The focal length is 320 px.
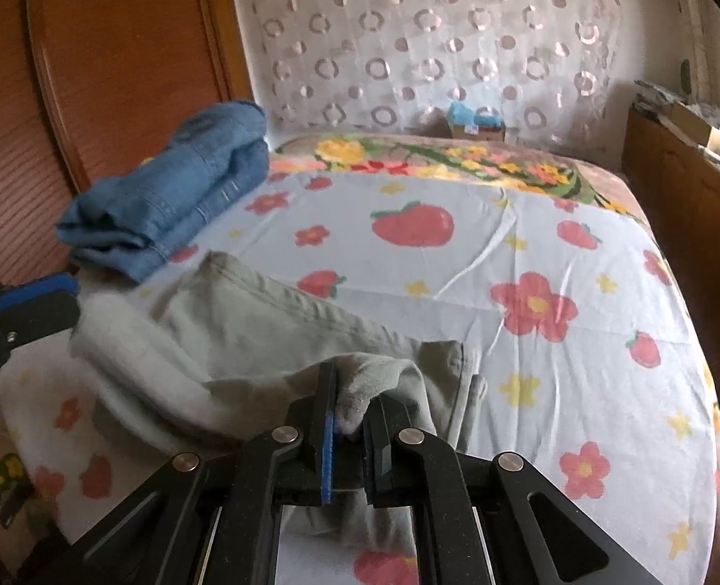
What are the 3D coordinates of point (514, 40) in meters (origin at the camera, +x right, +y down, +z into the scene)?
(0.888, -1.394, 1.242)

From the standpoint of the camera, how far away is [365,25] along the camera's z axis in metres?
1.418

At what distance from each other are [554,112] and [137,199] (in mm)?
2036

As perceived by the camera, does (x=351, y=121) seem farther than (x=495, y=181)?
Yes

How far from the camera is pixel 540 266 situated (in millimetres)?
236

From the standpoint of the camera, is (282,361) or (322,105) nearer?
(282,361)

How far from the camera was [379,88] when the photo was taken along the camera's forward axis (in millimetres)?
1696

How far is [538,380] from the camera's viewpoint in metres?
0.166

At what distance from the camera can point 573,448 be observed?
0.433 feet

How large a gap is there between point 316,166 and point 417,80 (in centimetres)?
106.4

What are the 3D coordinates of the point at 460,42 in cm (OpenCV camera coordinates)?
(59.3, -140.9, 136.5)

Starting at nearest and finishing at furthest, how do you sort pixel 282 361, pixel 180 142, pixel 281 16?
pixel 282 361 → pixel 180 142 → pixel 281 16

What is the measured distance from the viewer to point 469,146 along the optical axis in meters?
1.163

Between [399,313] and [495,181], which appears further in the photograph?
[495,181]

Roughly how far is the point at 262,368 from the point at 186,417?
6.2cm

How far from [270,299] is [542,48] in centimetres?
200.6

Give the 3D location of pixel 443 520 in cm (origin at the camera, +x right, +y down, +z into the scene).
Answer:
(1.6, 4.2, 4.8)

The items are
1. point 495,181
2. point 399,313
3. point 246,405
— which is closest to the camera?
point 246,405

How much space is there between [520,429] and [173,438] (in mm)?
179

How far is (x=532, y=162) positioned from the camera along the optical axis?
41.02 inches

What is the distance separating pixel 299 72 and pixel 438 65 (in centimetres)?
88.0

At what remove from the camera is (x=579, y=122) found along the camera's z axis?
1392 millimetres

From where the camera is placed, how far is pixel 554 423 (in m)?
0.145
